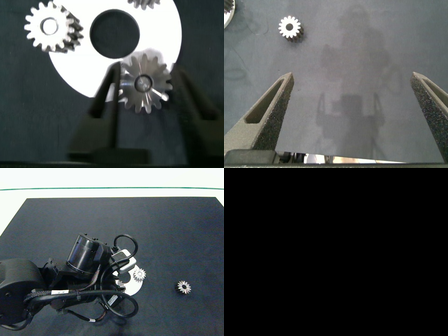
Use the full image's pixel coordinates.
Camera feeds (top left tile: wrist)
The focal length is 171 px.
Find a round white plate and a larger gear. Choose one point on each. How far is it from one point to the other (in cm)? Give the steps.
Round white plate: at (80, 76), depth ≈ 17.0 cm
Larger gear: at (144, 84), depth ≈ 12.6 cm
Offset in the image plane ≈ 6.1 cm
Depth offset = 17.0 − 12.6 = 4.4 cm
Total distance = √(offset in the image plane² + depth offset²) = √(6.1² + 4.4²) = 7.5 cm
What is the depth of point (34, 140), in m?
0.175
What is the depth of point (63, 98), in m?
0.176
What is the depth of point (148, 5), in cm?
16.9
